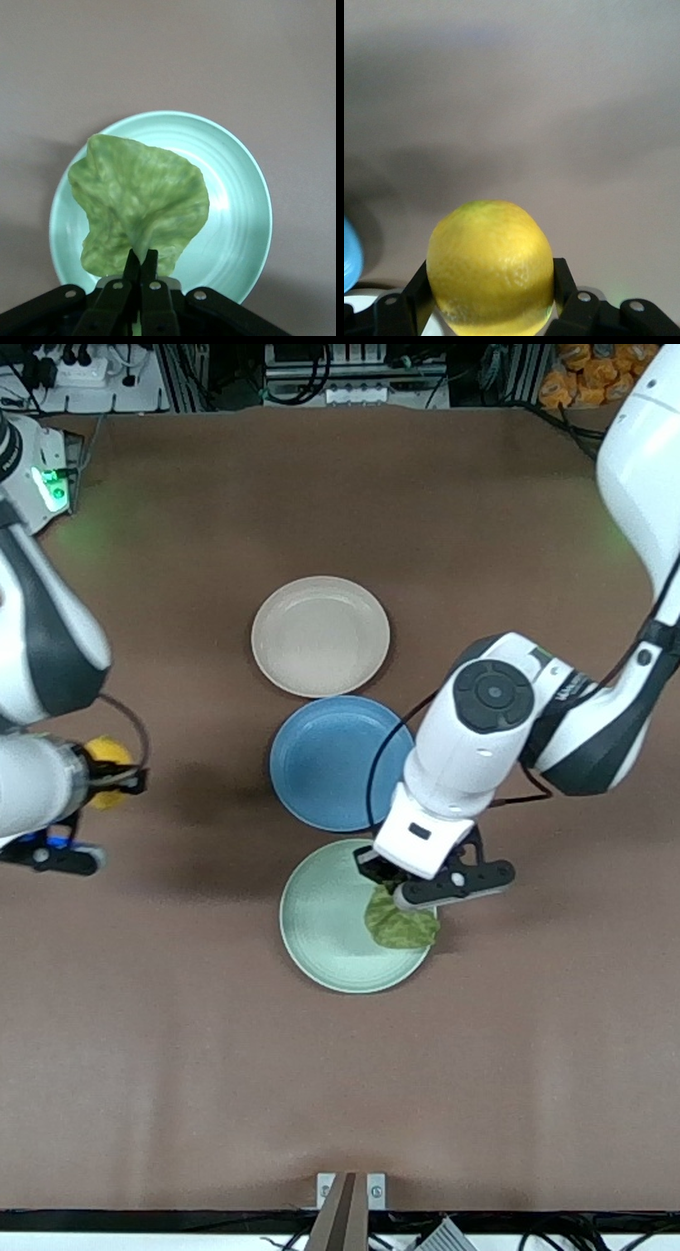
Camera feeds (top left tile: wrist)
* **estimated depth of the lettuce located at [137, 203] (inches):** 5.9
* **the mint green plate located at [235, 203] camera depth (inches):** 10.4
* **farther one between pixel [187, 66] and pixel [138, 220]:** pixel [187, 66]
* **nearest to cam (pixel [173, 239]|pixel [5, 285]):** pixel [173, 239]
